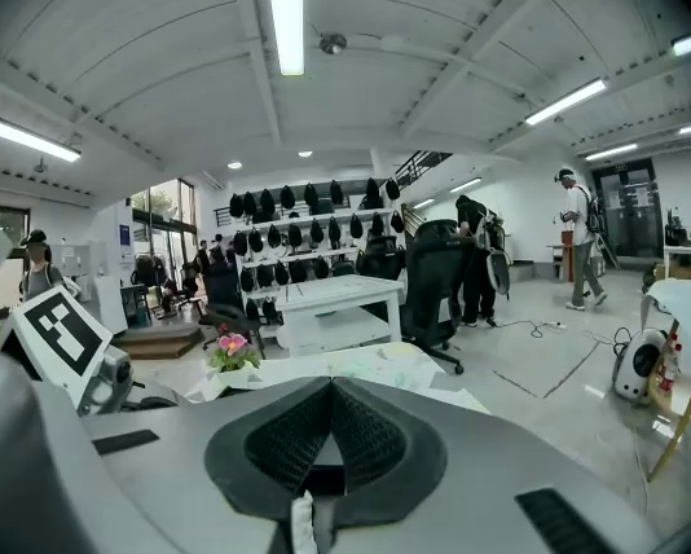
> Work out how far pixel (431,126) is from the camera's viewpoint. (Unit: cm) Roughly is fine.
about 266 cm
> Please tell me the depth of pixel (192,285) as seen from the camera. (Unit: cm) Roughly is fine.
about 436 cm
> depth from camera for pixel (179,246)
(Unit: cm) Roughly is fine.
about 553 cm
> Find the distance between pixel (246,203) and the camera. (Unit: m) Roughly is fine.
about 2.01 m
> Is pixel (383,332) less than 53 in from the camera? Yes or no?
yes
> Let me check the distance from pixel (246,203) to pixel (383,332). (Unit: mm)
about 2013 mm
